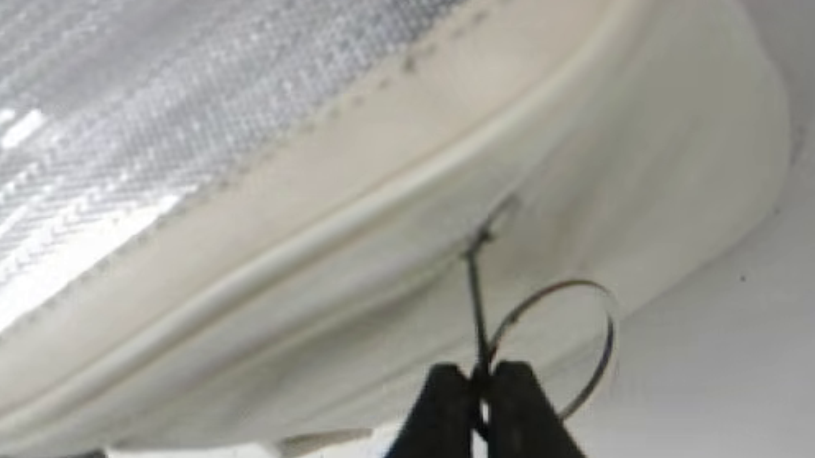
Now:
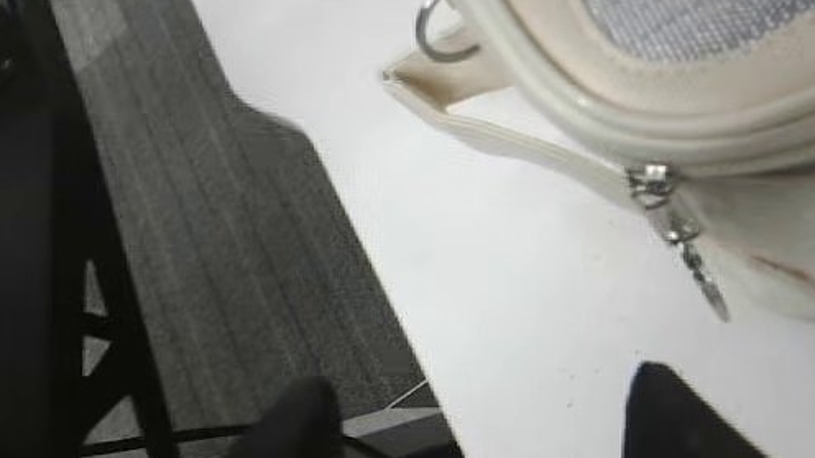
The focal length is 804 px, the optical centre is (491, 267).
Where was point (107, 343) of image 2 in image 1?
out of view
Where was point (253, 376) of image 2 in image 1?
hidden
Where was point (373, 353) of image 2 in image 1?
hidden
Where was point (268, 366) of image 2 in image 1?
hidden
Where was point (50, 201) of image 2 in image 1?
out of view
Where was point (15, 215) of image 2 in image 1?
out of view
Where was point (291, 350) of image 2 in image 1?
hidden
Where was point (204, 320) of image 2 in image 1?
hidden
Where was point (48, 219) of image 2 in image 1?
out of view
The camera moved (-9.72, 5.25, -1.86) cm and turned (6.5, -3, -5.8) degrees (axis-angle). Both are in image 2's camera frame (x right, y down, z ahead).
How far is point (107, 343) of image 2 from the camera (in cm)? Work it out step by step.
Same point in image 1: out of view, so can't triangulate
Depth: about 45.8 cm
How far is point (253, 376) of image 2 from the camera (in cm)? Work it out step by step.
Same point in image 1: hidden, so can't triangulate
Depth: about 130.1 cm
